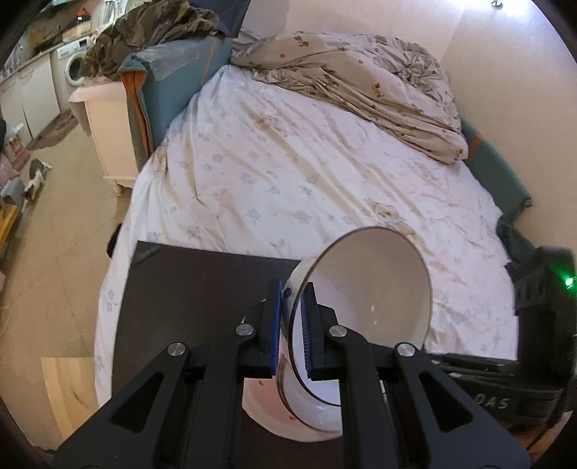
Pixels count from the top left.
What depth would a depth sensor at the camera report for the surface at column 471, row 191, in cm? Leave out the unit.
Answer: 73
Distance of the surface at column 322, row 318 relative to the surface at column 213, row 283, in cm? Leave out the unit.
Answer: 23
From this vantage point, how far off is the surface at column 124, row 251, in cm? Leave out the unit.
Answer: 27
